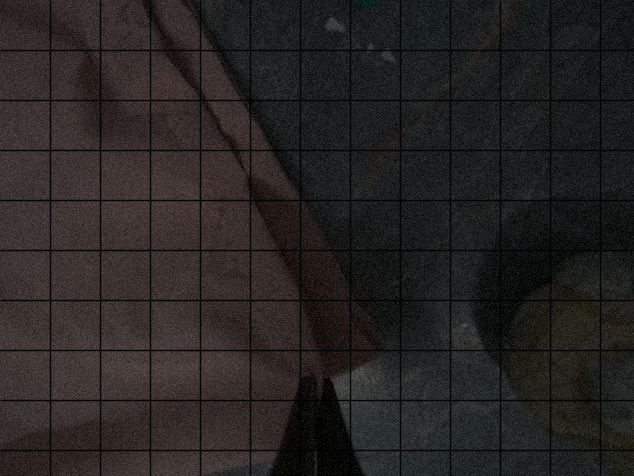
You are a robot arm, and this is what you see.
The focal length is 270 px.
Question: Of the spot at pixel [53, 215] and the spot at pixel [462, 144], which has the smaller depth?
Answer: The spot at pixel [462, 144]

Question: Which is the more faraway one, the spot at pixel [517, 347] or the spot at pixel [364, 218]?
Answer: The spot at pixel [364, 218]

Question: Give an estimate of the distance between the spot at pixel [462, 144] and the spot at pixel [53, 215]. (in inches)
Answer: 7.5 inches

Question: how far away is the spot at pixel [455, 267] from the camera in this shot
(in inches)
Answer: 4.1 inches

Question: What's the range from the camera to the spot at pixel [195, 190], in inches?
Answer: 4.7 inches

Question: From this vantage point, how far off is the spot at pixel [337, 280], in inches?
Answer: 4.5 inches

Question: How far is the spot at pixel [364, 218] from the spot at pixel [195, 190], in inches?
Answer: 3.0 inches

